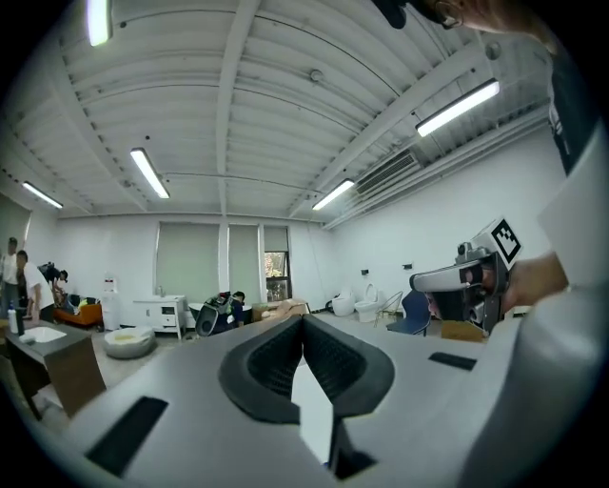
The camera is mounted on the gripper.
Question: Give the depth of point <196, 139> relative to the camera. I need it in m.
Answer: Approx. 1.35m.

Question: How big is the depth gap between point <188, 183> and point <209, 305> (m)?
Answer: Approx. 0.40m.

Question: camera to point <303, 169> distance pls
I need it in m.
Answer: Approx. 2.29m.

